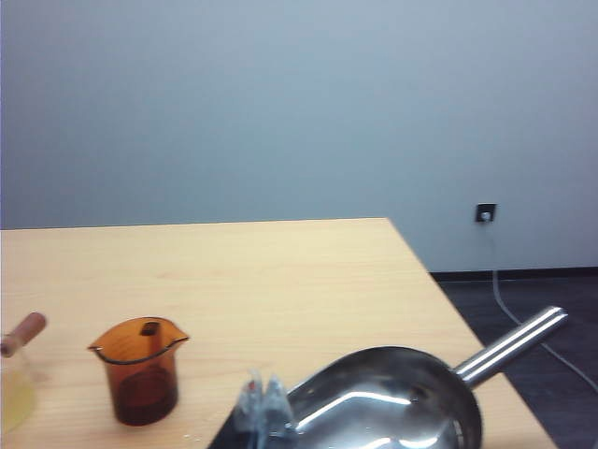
Q1. Give me the range from the camera to the emptied ice scoop at (392, 397). Tell me briefly.
A1. 0.31 metres or so.

Q2. At what distance from the camera does the spot at (499, 390) appear? Tell me briefly.
A2. Roughly 0.36 metres.

Q3. What's the range from the camera to the spot at (467, 158)? Tell me briefly.
A3. I'd say 1.95 metres.

Q4. Compare the depth of the spot at (571, 205) and the desk at (233, 271). Which is farther? Tell me briefly.
A4. I think the spot at (571, 205).

Q5. Is it the spot at (573, 144) or the spot at (74, 237) that's closer to the camera? Tell me briefly.
A5. The spot at (74, 237) is closer.

